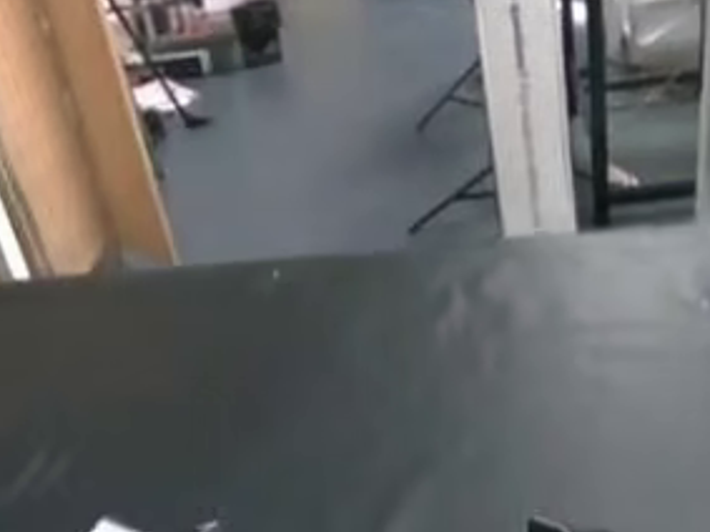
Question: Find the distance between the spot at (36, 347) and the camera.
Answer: The spot at (36, 347) has a depth from the camera of 57.2 cm.

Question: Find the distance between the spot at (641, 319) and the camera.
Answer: The spot at (641, 319) has a depth from the camera of 46.7 cm.

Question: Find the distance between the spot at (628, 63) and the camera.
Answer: The spot at (628, 63) has a depth from the camera of 347.4 cm.

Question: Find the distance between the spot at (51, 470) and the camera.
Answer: The spot at (51, 470) has a depth from the camera of 44.1 cm.

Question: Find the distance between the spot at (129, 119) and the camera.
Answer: The spot at (129, 119) has a depth from the camera of 220.5 cm.

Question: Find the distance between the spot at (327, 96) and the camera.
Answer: The spot at (327, 96) has a depth from the camera of 416.5 cm.

